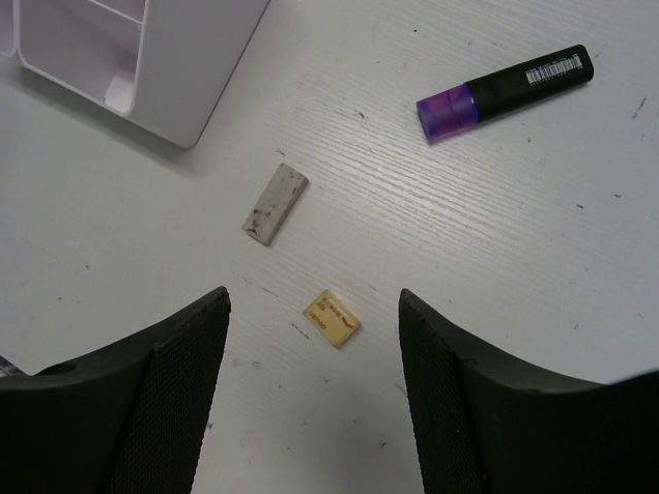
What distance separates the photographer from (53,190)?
327mm

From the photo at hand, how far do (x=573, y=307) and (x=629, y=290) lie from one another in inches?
1.30

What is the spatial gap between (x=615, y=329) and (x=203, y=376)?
242 mm

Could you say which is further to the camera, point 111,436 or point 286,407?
point 286,407

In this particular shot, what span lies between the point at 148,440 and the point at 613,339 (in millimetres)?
261

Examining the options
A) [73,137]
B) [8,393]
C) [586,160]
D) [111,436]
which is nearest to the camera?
[8,393]

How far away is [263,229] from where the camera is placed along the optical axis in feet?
0.911

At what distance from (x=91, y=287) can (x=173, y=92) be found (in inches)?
6.56

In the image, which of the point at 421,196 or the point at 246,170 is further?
the point at 246,170

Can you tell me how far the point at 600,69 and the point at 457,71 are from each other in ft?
0.283

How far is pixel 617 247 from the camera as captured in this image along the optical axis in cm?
24.3

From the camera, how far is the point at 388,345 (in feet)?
0.875

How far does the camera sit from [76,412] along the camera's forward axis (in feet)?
0.196

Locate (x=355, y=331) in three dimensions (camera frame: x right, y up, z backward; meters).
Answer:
(0.018, -0.057, -0.271)

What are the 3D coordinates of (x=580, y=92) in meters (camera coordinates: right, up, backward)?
(0.158, 0.097, -0.253)

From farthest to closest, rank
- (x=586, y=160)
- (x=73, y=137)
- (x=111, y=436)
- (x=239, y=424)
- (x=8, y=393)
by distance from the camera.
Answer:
(x=73, y=137), (x=239, y=424), (x=586, y=160), (x=111, y=436), (x=8, y=393)

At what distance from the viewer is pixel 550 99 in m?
0.256

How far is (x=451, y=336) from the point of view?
100 millimetres

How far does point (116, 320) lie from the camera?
308 mm

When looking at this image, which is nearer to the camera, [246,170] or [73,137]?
[246,170]

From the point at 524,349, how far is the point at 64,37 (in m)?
0.363

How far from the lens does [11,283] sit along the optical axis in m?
0.330

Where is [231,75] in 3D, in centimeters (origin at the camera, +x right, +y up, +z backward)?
(-7.3, 12.8, -30.2)
